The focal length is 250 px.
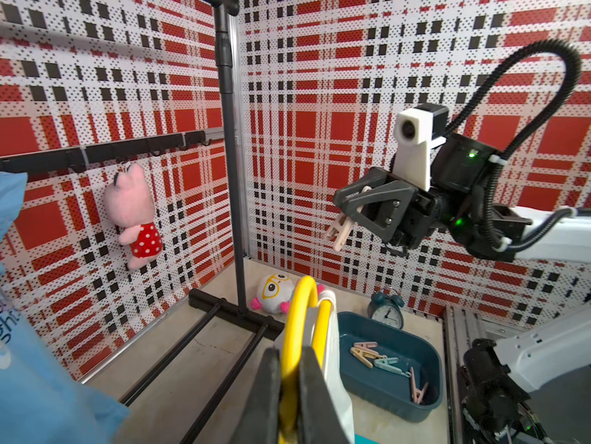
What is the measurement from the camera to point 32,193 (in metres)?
0.425

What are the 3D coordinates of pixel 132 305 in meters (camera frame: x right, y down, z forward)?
(-0.447, 0.213, 0.668)

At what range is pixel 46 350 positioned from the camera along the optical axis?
0.971ft

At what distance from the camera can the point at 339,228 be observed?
296 mm

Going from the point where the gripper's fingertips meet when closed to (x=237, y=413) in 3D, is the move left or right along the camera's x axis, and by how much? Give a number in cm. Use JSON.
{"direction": "left", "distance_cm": 11.4}

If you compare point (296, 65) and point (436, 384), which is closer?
point (436, 384)

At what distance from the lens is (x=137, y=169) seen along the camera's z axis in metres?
0.526

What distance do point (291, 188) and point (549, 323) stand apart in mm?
675

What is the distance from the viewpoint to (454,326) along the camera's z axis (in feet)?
2.323

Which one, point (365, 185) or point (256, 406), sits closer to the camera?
point (256, 406)

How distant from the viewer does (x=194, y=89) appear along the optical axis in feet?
2.239

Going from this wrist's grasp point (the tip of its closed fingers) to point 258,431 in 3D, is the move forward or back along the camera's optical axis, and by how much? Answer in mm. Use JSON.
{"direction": "back", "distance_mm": 37}

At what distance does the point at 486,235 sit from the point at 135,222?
1.993 ft

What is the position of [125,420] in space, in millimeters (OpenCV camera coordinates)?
(-334, 362, 477)

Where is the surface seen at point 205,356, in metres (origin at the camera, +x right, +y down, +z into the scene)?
(-0.219, 0.307, 0.602)

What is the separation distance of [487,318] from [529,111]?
51.8 cm

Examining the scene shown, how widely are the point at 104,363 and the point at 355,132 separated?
85.8 centimetres

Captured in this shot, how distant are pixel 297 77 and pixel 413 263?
63.0 cm

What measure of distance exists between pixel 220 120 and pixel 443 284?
2.755 ft

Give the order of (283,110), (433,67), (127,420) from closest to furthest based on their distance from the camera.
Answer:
(127,420) → (433,67) → (283,110)

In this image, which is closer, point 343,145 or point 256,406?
point 256,406

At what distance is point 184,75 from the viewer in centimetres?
64.7

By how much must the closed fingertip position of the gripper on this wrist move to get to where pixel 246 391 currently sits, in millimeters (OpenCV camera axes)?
(-104, 292, 440)

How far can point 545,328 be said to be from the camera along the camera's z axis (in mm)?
421

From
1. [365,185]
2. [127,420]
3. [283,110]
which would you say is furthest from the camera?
[283,110]

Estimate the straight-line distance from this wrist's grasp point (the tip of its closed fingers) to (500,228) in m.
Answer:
0.357

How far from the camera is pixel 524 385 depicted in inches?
16.51
